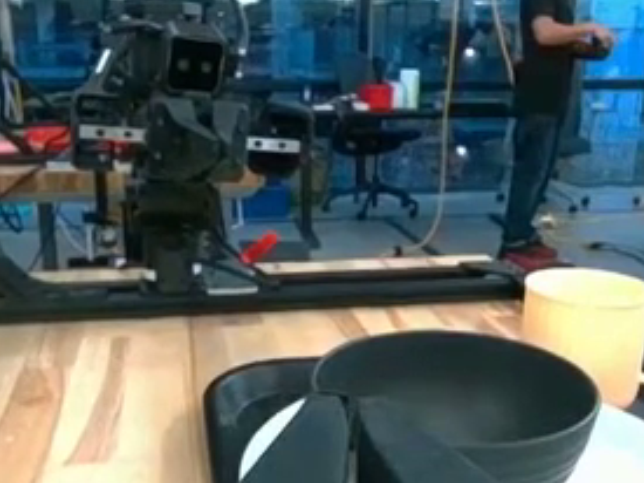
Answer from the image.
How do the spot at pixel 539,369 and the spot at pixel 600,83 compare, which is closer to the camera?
spot at pixel 539,369
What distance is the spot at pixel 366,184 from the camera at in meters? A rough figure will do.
4.7
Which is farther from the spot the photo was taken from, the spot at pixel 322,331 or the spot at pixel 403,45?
spot at pixel 403,45
